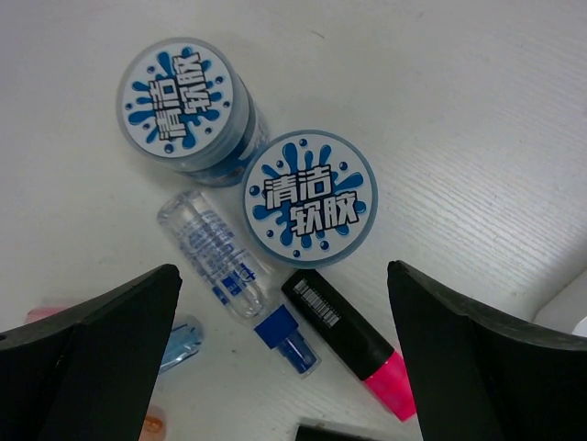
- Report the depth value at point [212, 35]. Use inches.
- That's 9.8 in.
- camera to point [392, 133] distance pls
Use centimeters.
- Around 23.0 cm.
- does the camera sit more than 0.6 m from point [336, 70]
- No
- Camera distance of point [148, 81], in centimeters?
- Its depth is about 17.8 cm.
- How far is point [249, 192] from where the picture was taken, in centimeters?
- 16.8 cm, roughly.
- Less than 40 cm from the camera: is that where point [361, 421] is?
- Yes
